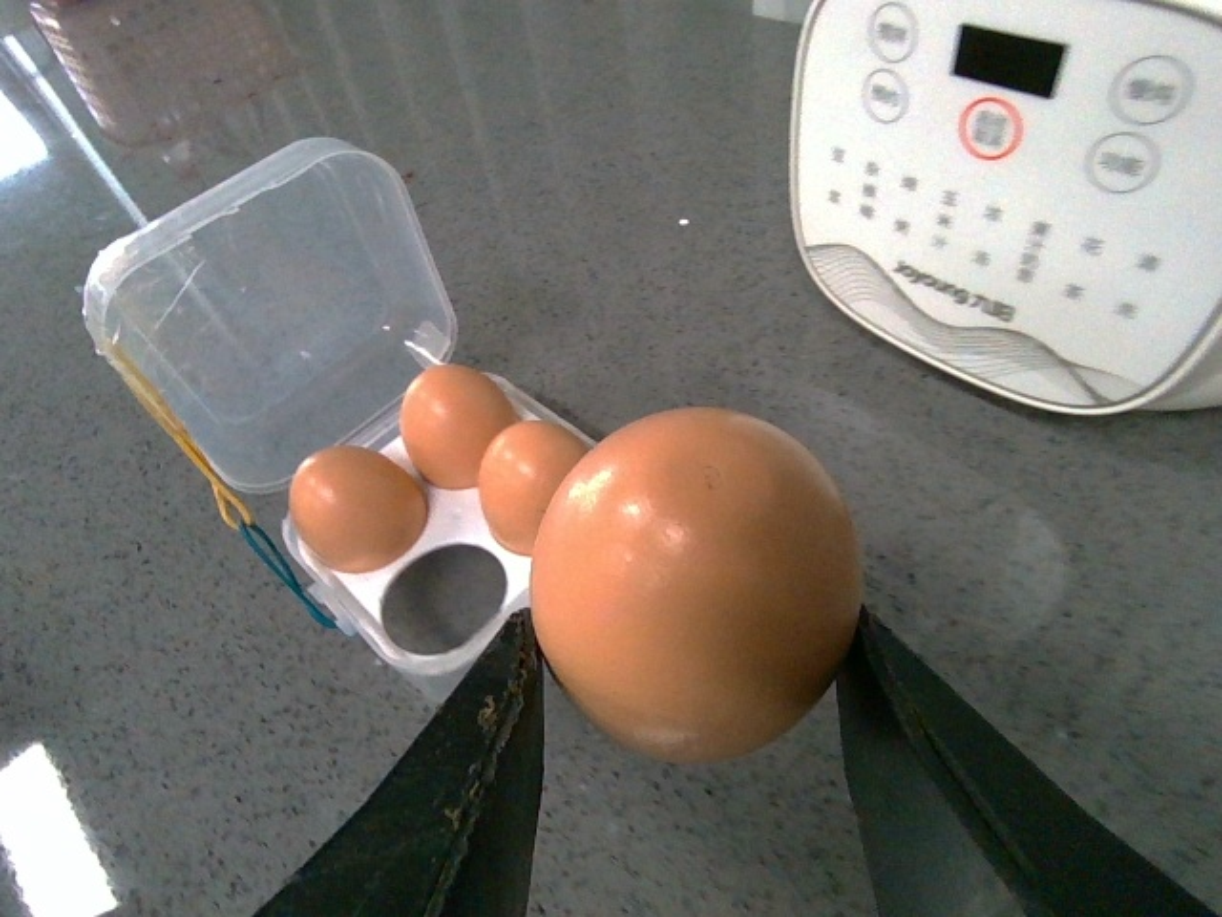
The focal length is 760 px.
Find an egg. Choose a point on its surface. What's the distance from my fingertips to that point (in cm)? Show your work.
Where the fingertips would meet: at (671, 638), depth ≈ 10.0 cm
Egg: at (697, 564), depth ≈ 8.1 cm
Forward = object depth − fingertip depth = 8.1 − 10.0 = -1.9 cm
Right of the fingertips ≈ 0.1 cm
Down from the fingertips ≈ -1.2 cm
Distance = √(forward² + right² + down²) = √((-1.9)² + 0.1² + (-1.2)²) = 2.2 cm
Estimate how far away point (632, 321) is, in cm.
37.0
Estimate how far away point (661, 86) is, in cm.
51.4
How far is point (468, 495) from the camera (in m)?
0.276
